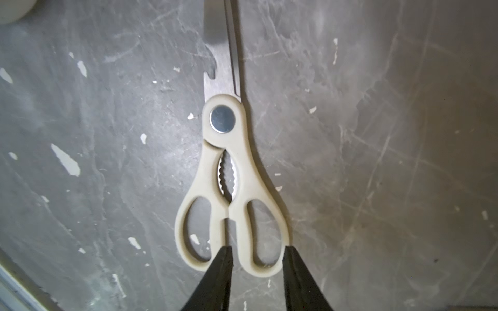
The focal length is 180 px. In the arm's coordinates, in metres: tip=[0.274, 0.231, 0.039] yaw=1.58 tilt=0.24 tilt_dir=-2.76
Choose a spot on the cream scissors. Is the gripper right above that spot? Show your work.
Cream scissors: pixel (223, 112)
Spot straight below the gripper: (259, 215)
Error right in the image ≈ -0.023 m
Error up in the image ≈ 0.070 m
Image right, in the arm's axes = (cos(yaw), sin(yaw)) = (cos(1.58), sin(1.58)) = (-0.009, 1.000)
Image up, in the arm's axes = (-sin(yaw), cos(yaw)) = (-1.000, -0.009)
Move = error right × image right + error up × image up = -0.023 × (-0.009, 1.000) + 0.070 × (-1.000, -0.009) = (-0.070, -0.024) m
Target = tip + move = (0.274, 0.231) + (-0.070, -0.024) = (0.204, 0.207) m
Distance to move = √((-0.070)² + (-0.024)²) = 0.074 m
Lined up (within 0.02 m)? 0.074 ≥ 0.02, so no
